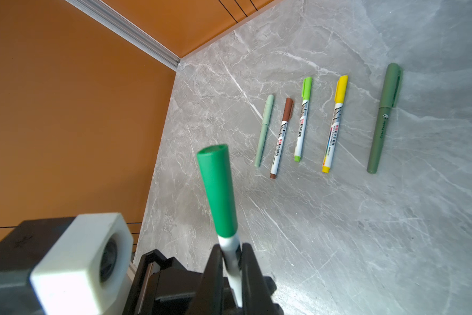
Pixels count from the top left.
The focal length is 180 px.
- fingertips—the cap at (x=218, y=189) distance? Answer in a sentence.
- The gap from the gripper tips to the cap at (x=218, y=189) is around 44 millimeters.
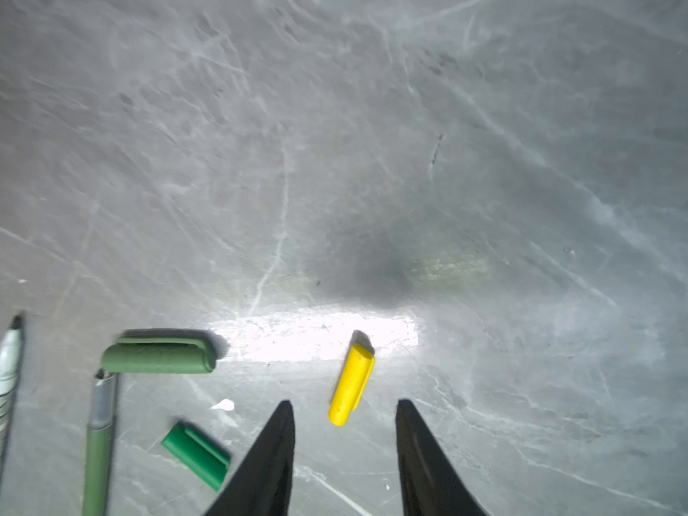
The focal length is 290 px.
- fingertips—the bright green cap at (x=196, y=456) distance? Answer in a sentence.
- The gap from the gripper tips to the bright green cap at (x=196, y=456) is around 123 millimeters.
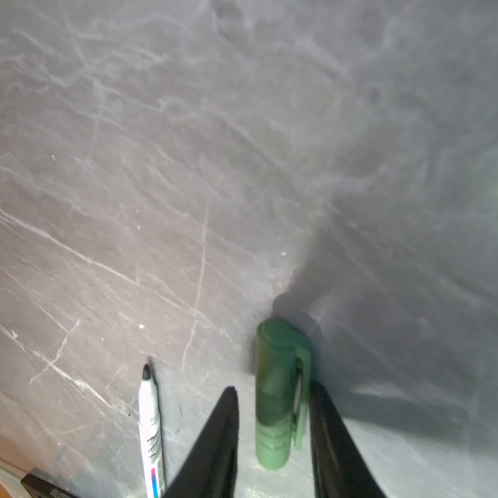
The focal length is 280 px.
- fingertips—the green pen cap at (x=277, y=388) distance? Answer in a sentence.
- The gap from the gripper tips to the green pen cap at (x=277, y=388) is around 10 millimeters.
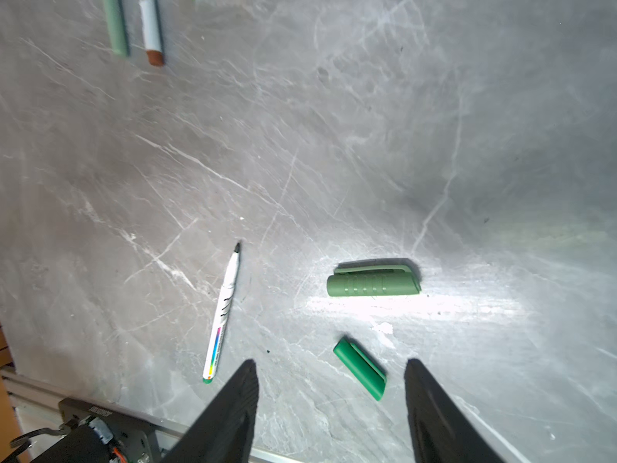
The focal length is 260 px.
- fingertips—the uncapped white pen distance? Answer in a sentence.
- The gap from the gripper tips to the uncapped white pen is around 151 millimeters.
